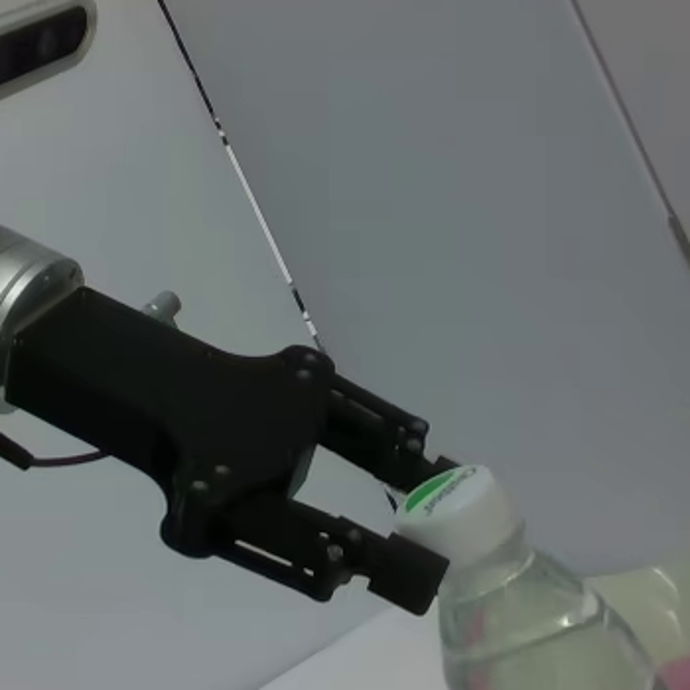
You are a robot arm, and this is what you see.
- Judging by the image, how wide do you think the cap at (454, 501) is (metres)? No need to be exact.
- Roughly 0.03 metres.
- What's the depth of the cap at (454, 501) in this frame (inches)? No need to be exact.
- Roughly 15 inches.
